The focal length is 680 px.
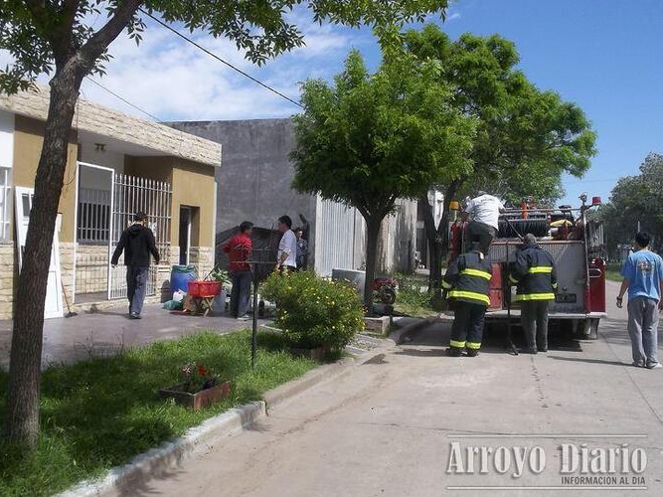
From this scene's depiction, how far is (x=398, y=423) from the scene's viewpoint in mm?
6245

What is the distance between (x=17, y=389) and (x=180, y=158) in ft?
33.7

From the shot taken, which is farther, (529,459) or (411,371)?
(411,371)

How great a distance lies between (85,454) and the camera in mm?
4618

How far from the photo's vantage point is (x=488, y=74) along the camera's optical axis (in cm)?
1770

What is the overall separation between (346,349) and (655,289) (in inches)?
170

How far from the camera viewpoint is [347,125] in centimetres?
1053

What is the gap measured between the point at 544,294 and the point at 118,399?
21.3 ft

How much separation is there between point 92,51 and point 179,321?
6.75 meters

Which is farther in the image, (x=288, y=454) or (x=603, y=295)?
(x=603, y=295)

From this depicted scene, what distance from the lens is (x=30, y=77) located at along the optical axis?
5.83 metres

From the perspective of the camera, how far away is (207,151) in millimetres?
15080

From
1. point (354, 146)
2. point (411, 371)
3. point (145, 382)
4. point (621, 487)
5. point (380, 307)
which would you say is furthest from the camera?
point (380, 307)

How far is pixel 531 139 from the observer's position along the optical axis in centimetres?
1917

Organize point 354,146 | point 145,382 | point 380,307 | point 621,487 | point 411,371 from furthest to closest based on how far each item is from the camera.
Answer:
point 380,307, point 354,146, point 411,371, point 145,382, point 621,487

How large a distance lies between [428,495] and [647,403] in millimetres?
3691

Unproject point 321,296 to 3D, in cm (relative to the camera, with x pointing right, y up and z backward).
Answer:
(-12, -60, -841)

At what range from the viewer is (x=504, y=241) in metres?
11.0

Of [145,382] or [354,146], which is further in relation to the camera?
[354,146]

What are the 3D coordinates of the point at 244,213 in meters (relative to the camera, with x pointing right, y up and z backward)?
(-2.48, 1.00, -19.16)

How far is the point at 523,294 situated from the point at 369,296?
109 inches

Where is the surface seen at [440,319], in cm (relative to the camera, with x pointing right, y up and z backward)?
(246, -160, -1525)

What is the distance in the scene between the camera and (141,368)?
7092 mm
